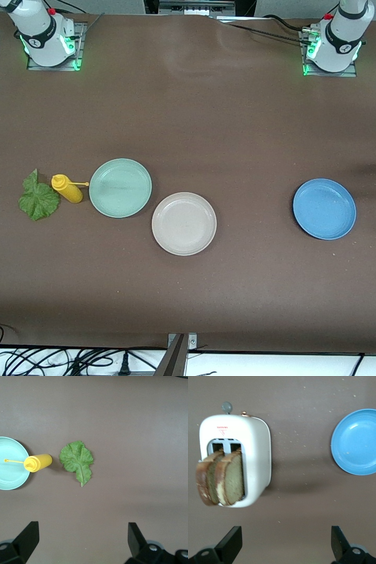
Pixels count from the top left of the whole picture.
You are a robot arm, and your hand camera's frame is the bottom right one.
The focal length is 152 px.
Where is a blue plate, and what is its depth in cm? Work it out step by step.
Location: (365, 442)
Endpoints: (365, 409), (365, 474)
Size in the image = 474 − 409 = 65 px
Physical size ≈ 19.8 cm
Depth = focal length × physical size / size in the image = 152 × 19.8 / 65 = 46.3 cm
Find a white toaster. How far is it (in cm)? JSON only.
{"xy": [258, 458], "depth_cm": 35.8}
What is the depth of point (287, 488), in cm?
53.1
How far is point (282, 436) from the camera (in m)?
0.483
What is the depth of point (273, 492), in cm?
53.8
